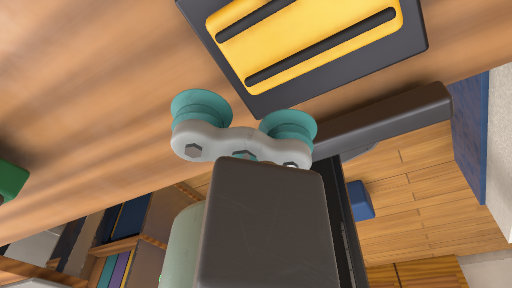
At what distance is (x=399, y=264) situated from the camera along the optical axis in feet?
9.70

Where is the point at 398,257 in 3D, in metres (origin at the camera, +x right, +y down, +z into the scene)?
(1.453, 1.158, 2.870)

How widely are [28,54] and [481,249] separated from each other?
3543 millimetres

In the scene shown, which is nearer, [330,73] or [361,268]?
[330,73]

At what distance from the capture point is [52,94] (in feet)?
1.00

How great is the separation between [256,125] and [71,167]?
0.28 meters

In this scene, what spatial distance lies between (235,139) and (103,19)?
197mm

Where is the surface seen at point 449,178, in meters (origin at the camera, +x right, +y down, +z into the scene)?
(1.239, 0.221, 1.801)

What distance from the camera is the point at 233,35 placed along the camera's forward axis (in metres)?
0.21

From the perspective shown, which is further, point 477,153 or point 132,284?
point 132,284

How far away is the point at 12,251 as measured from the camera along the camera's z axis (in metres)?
2.10

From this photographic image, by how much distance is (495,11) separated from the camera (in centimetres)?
23.2

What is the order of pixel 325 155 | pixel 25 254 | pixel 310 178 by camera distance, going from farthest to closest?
pixel 25 254 > pixel 325 155 > pixel 310 178

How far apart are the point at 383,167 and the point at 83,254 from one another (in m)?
1.61

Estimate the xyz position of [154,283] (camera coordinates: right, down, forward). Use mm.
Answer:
(-515, 707, 1427)

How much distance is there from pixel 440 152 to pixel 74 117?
1802mm

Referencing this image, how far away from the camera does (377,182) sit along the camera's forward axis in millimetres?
1849

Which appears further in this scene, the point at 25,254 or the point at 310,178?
the point at 25,254

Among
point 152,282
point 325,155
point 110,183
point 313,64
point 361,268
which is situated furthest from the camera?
point 152,282

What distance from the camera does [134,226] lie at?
1615 mm

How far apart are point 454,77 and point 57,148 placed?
478 millimetres

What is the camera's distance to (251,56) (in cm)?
22.3

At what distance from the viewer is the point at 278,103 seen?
0.873ft
